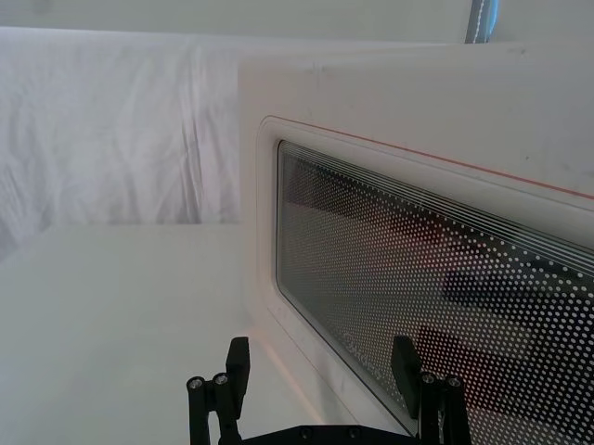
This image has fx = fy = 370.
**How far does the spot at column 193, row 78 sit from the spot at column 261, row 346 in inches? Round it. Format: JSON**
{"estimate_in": 18}

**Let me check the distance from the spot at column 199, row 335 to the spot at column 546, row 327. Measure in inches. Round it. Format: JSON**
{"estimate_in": 12}

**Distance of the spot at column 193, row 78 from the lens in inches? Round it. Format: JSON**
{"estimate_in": 24}

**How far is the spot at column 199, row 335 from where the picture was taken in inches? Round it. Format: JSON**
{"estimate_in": 15}

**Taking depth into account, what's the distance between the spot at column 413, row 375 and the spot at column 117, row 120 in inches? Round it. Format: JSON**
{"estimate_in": 25}

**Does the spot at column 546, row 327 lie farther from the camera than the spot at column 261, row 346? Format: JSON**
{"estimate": false}

